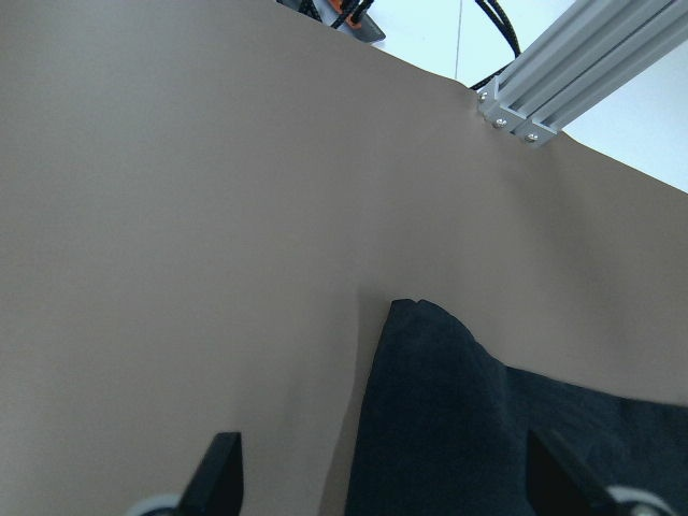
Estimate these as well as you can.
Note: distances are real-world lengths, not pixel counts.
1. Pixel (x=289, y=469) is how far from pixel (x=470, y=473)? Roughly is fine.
106 millimetres
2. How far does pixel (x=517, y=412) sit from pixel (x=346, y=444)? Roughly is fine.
120 millimetres
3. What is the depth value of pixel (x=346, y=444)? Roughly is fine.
282 millimetres
